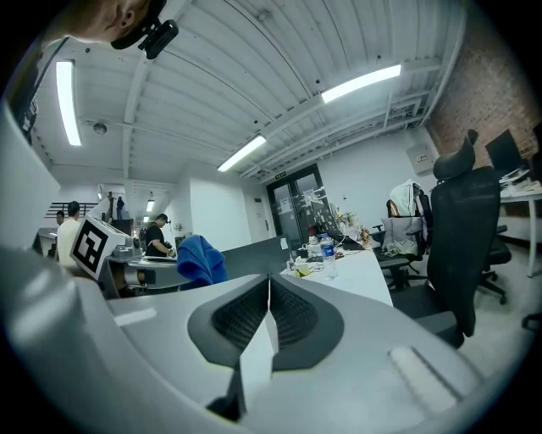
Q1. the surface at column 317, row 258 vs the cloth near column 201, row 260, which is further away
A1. I'd go with the surface at column 317, row 258.

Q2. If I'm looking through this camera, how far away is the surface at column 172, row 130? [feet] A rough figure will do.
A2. 5 ft or so.

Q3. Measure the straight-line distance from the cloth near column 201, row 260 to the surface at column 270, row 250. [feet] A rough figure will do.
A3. That's roughly 2 ft.

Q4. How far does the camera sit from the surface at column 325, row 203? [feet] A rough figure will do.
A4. 11 ft, roughly.

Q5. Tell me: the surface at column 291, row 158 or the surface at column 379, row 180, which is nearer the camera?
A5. Going with the surface at column 379, row 180.

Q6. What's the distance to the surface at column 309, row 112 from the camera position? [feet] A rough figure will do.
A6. It's 6 ft away.

